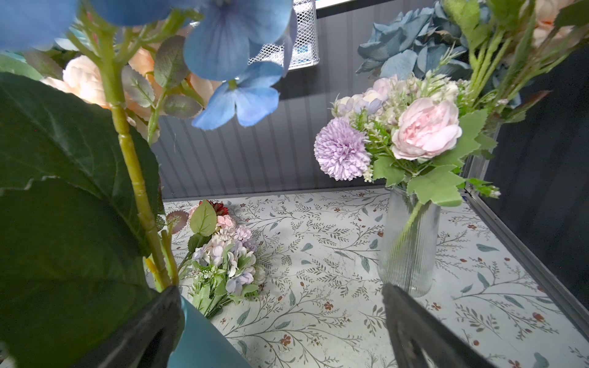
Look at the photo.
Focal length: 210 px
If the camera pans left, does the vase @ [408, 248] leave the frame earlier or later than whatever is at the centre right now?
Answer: earlier
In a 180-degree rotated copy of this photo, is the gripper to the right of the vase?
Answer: yes
